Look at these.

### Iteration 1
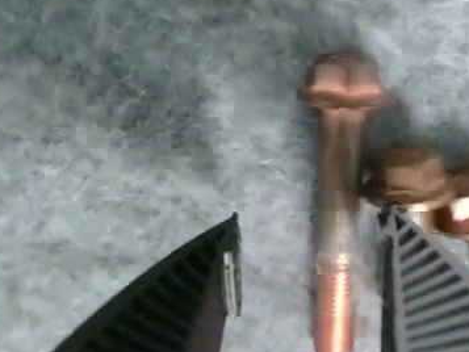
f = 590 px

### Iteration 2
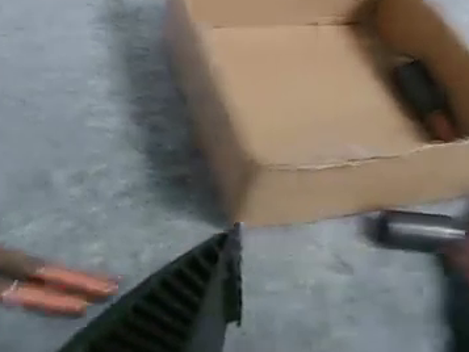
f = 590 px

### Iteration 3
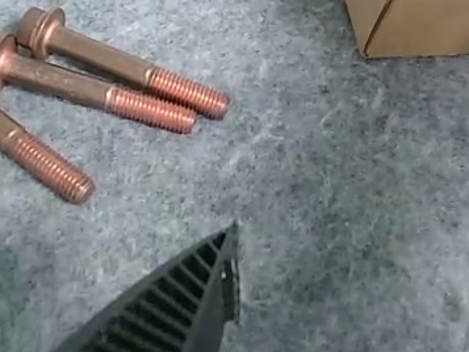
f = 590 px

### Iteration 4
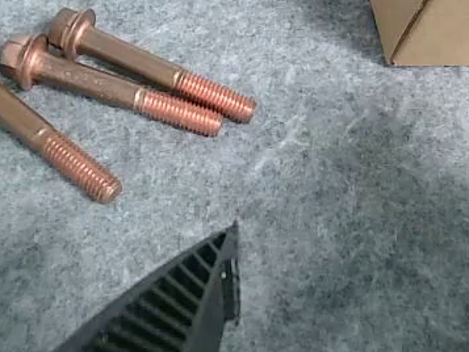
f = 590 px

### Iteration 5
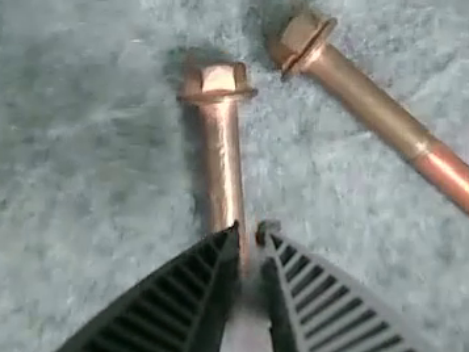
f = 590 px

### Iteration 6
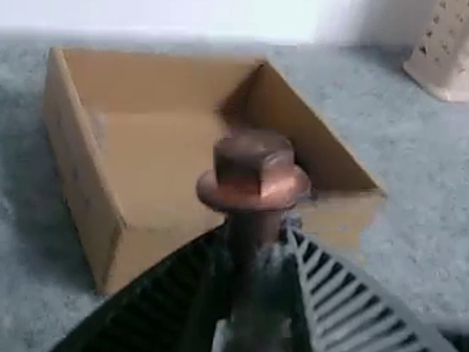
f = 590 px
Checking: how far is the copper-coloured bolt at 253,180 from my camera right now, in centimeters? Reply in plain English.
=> It's roughly 10.7 cm from the lens.
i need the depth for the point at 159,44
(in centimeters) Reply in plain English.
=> It's roughly 51.0 cm from the lens.
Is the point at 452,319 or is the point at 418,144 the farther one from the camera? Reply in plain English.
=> Looks like the point at 418,144.
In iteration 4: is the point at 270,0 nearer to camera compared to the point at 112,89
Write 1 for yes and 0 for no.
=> 0
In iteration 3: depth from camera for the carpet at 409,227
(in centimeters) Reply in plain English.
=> Roughly 20.0 cm from the viewpoint.
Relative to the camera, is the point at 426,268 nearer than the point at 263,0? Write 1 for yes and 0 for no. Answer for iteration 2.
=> 1
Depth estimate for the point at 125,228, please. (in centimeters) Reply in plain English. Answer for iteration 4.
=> Estimated at 19.2 cm.
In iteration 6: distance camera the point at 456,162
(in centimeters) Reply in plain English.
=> I'd say 48.2 cm.
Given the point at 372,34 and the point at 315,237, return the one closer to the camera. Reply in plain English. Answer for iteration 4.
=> Should be the point at 315,237.
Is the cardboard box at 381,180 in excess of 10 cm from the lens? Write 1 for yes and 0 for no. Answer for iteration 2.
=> 1
